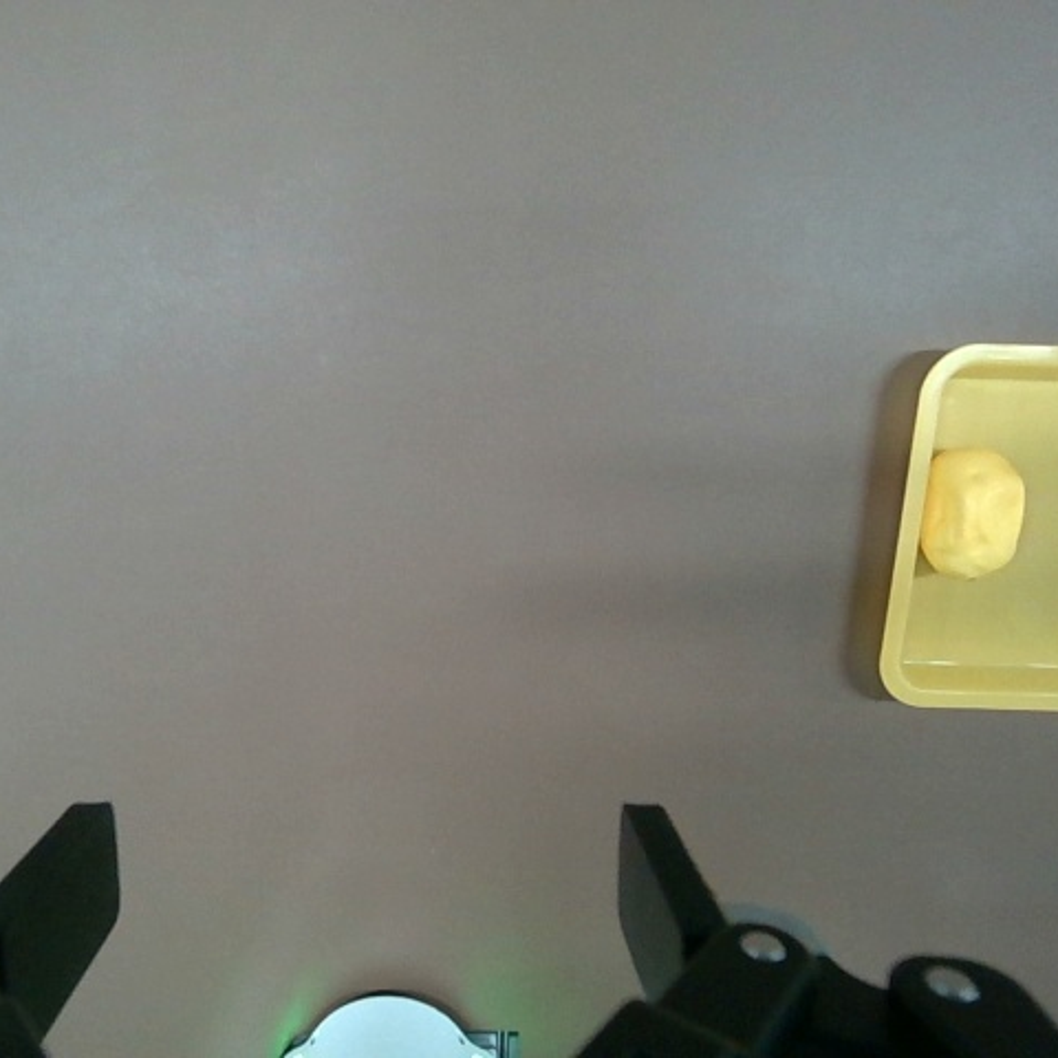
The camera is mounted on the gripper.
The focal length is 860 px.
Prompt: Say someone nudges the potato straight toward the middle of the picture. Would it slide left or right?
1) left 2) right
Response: 1

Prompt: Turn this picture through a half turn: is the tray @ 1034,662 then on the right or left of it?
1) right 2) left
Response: 2

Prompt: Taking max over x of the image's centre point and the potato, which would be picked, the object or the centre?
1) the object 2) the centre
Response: 1

